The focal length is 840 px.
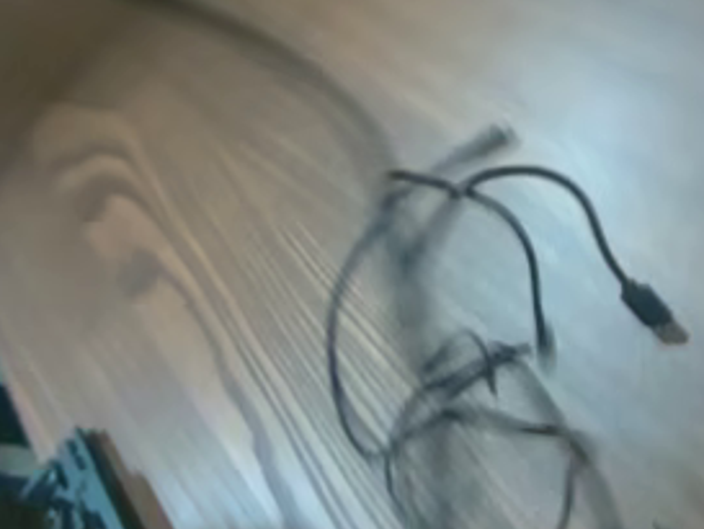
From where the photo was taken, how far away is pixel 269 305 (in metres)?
0.631

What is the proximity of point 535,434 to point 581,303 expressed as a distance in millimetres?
81

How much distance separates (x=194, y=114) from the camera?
77.5cm

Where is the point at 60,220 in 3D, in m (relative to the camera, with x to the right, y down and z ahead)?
(-0.283, -0.044, 0.832)

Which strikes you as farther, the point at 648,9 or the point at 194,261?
the point at 194,261

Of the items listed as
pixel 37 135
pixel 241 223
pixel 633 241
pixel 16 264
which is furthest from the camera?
pixel 37 135

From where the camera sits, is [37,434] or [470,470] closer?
[470,470]

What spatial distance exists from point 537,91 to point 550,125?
0.031 metres

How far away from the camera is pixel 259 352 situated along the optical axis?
619mm

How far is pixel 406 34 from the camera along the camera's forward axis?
65.9cm

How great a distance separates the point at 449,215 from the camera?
56.9 centimetres

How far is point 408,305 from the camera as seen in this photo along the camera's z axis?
55.9 centimetres

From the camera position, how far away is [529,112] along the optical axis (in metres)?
0.563

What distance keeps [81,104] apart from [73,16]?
9.7cm

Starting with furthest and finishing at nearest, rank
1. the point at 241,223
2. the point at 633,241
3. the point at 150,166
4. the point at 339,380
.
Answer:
the point at 150,166, the point at 241,223, the point at 339,380, the point at 633,241

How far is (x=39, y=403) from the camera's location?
0.739 meters

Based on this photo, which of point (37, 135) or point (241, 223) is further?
point (37, 135)

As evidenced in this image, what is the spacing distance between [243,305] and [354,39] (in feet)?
0.785

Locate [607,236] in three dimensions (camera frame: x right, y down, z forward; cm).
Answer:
(15.4, -1.7, 49.7)

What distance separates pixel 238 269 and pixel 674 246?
1.095 feet

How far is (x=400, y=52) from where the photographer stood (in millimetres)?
655

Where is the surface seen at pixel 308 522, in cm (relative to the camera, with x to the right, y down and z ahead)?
(-2.7, 16.1, 54.3)

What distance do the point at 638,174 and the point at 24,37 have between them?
2.209 feet
